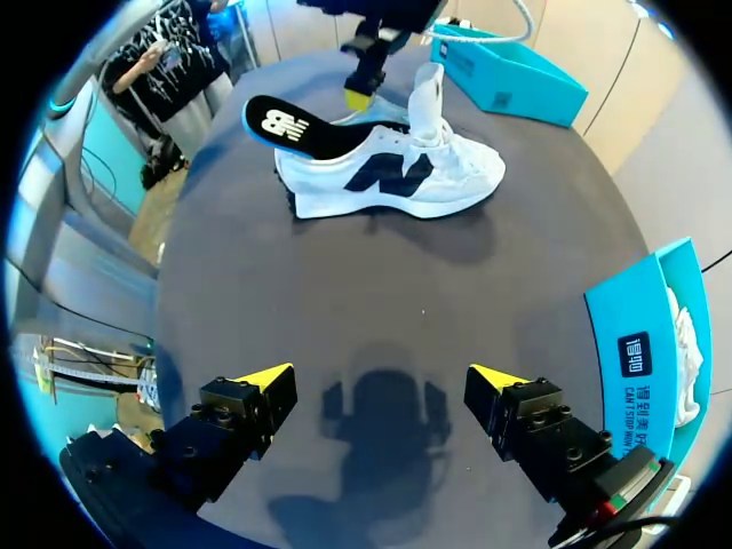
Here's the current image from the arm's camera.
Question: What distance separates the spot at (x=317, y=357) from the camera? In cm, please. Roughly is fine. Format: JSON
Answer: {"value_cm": 24}

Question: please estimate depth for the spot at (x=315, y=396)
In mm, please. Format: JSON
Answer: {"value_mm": 225}

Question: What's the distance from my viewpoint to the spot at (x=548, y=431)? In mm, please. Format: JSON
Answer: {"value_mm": 51}

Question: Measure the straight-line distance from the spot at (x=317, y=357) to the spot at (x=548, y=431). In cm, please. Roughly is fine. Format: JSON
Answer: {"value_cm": 23}

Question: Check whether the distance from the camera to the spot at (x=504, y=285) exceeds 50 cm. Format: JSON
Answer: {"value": false}

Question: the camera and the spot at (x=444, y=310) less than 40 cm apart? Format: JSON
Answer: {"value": true}

